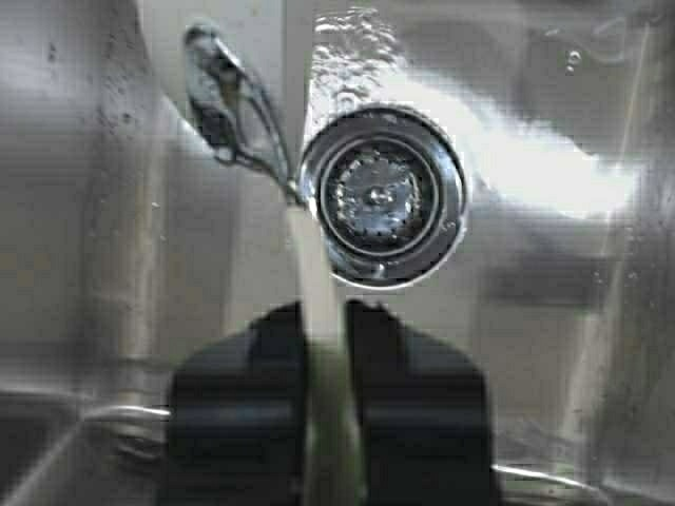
distance the point at (383, 93) to the point at (454, 260) (metres):
0.113
depth of the point at (383, 93) (metres):
0.434
dist the point at (146, 82) to the point at (451, 119) (metres):
0.193
lens-to-point at (397, 289) distance (metres):
0.430
the point at (531, 359) z-depth (metres):
0.466
